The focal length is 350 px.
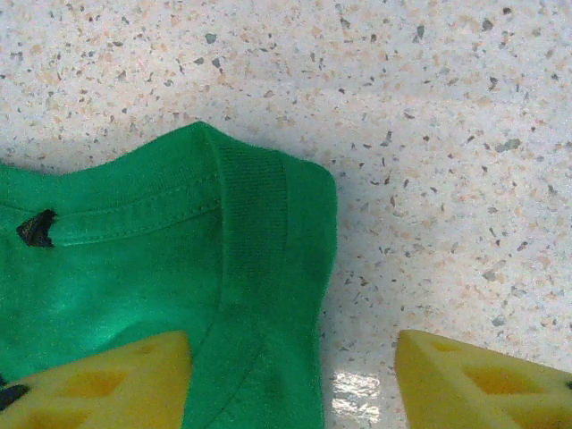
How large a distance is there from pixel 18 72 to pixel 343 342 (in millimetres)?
170

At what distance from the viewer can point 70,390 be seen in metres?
0.067

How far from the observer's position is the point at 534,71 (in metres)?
0.108

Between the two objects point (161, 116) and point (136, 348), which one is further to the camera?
point (161, 116)

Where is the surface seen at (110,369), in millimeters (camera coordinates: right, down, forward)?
(-37, 31, 72)

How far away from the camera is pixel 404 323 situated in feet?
0.421

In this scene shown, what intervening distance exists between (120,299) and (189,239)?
0.132 feet

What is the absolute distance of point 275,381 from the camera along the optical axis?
0.433ft

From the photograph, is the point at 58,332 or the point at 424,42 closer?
the point at 424,42

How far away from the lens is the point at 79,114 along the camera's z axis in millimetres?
140

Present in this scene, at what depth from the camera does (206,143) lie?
0.401 feet

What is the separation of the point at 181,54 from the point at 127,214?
0.063 meters

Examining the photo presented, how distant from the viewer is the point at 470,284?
0.122 metres

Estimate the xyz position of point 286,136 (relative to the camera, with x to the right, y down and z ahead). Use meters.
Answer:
(0.000, -0.029, 0.126)

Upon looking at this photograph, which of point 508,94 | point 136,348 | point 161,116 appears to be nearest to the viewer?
point 136,348

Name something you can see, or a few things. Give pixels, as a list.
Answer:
- ribbed collar band (255,232)

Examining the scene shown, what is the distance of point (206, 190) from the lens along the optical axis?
0.410ft

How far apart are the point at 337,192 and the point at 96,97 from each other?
0.102m
